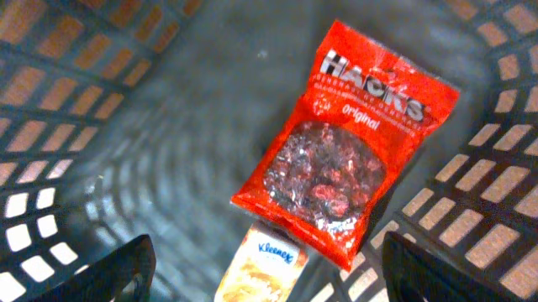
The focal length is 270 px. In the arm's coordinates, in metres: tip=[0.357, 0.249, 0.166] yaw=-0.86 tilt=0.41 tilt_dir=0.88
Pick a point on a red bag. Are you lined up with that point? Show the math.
Red bag: pixel (374, 105)
Where the gripper would land: (279, 187)
Offset right in the picture ≈ 0.068 m
Offset up in the picture ≈ 0.063 m
Picture right, in the arm's axes = (cos(yaw), sin(yaw)) = (cos(-0.86), sin(-0.86)) = (0.652, -0.758)
Picture up, in the arm's axes = (-sin(yaw), cos(yaw)) = (0.758, 0.652)
Move = offset right × picture right + offset up × picture up = 0.068 × (0.652, -0.758) + 0.063 × (0.758, 0.652) = (0.092, -0.010) m
Goal = tip + move = (0.357, 0.249) + (0.092, -0.010) = (0.449, 0.239) m
Length of the move = √(0.092² + (-0.010)²) = 0.093 m
Lined up (within 0.02 m)? 0.093 ≥ 0.02, so no
